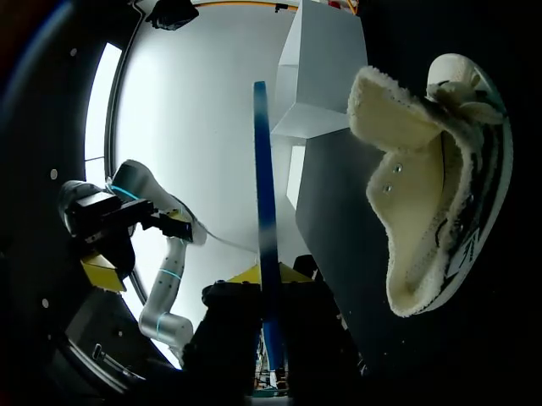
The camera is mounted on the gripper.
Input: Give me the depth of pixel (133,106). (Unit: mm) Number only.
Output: 1207
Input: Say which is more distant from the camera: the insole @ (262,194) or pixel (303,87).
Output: pixel (303,87)
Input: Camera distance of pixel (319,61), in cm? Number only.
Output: 22.9
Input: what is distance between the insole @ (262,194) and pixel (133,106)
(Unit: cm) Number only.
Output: 202.8
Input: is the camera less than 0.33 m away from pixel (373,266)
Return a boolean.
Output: true
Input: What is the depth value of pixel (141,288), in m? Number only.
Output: 1.899
